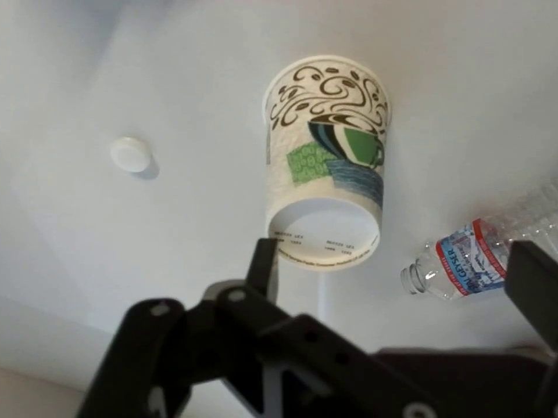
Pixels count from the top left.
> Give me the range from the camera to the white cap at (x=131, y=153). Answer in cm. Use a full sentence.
Looking through the camera, the white cap at (x=131, y=153) is about 33.4 centimetres away.
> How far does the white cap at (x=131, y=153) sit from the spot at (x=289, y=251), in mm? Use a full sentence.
In the real scene, the spot at (x=289, y=251) and the white cap at (x=131, y=153) are separated by 166 millimetres, point to point.
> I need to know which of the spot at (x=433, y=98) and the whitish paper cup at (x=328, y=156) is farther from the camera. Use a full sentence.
Of the two, the spot at (x=433, y=98) and the whitish paper cup at (x=328, y=156), the farther is the spot at (x=433, y=98).
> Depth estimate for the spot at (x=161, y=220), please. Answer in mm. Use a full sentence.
The range from the camera to the spot at (x=161, y=220) is 394 millimetres.
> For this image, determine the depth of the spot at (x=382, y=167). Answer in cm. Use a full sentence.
In this image, the depth of the spot at (x=382, y=167) is roughly 23.7 centimetres.
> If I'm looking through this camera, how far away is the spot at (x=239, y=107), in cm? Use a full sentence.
In camera coordinates, the spot at (x=239, y=107) has a depth of 30.0 centimetres.
